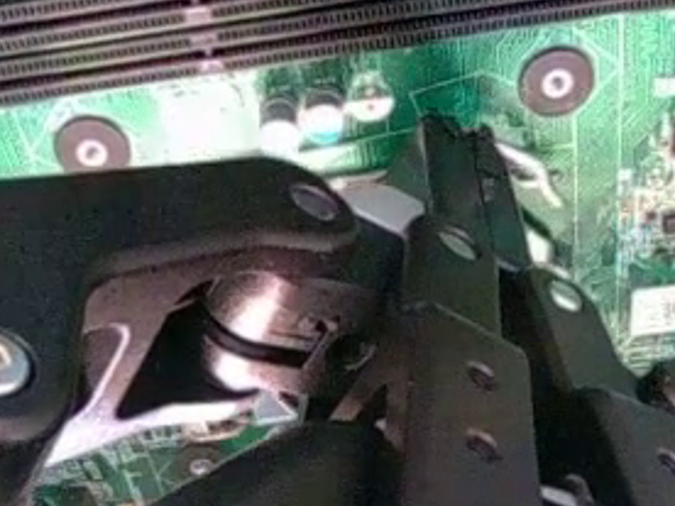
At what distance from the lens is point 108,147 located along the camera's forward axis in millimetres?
157

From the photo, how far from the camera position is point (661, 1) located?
0.454ft

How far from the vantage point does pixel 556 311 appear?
0.119m

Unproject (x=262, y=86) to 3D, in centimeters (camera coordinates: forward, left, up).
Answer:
(15.2, 1.2, 2.6)

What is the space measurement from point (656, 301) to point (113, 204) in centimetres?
11.9

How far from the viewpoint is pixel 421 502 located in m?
0.074

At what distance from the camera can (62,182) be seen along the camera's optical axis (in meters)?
0.095

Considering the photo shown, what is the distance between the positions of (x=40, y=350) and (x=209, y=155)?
0.086m

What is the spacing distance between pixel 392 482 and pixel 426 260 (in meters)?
0.040

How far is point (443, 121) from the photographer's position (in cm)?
15.3

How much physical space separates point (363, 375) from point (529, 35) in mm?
67

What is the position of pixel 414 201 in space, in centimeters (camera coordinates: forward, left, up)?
(13.2, -1.1, 0.7)

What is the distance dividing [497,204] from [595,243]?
1.67 inches

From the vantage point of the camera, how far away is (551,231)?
6.68 inches

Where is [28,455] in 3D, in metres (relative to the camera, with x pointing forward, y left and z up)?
(0.071, 0.022, -0.015)

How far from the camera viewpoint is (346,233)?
0.358 feet

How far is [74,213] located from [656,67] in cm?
9.9

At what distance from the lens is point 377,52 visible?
0.488ft
